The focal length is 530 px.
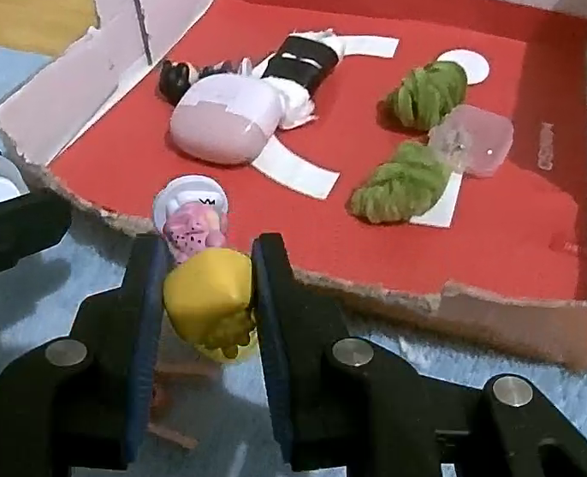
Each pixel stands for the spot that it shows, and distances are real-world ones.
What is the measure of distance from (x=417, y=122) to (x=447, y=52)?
0.248 ft

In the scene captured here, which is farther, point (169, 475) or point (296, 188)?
point (296, 188)

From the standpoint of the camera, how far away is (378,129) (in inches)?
10.24

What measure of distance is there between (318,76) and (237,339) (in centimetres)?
17.8

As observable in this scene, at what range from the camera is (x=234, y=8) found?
0.337m

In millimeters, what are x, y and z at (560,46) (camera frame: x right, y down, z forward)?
(168, -105, 280)

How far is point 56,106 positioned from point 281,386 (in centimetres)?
21.8

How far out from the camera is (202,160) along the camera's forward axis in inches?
9.68

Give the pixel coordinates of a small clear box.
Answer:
(471, 140)

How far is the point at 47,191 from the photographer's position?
14.8 cm

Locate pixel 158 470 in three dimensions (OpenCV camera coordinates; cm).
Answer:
(-4.2, 8.3, 16.9)

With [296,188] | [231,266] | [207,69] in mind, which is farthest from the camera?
[207,69]

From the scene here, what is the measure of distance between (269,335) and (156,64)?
25.5cm

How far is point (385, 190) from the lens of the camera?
21.0 cm

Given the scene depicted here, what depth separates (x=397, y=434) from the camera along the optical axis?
0.229 feet

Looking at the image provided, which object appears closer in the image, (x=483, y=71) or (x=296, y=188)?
(x=296, y=188)

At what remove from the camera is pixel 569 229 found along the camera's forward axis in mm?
209

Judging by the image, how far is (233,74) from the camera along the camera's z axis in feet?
0.811
